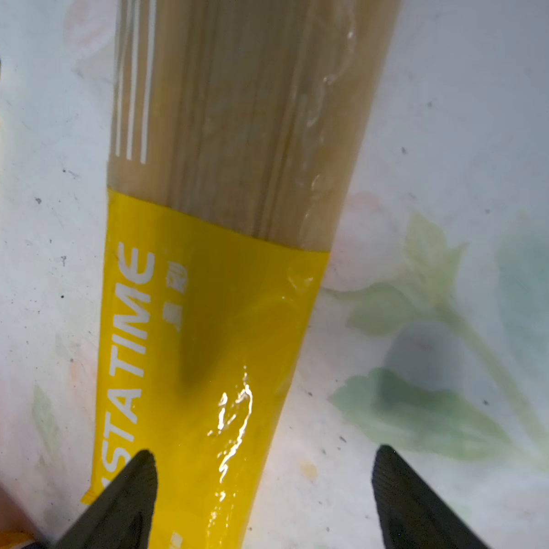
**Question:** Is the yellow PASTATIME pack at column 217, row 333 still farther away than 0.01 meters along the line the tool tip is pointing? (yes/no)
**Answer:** yes

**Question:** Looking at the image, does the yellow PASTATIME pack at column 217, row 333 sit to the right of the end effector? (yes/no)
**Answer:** no

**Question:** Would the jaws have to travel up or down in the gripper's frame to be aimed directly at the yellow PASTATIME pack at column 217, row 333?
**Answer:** up

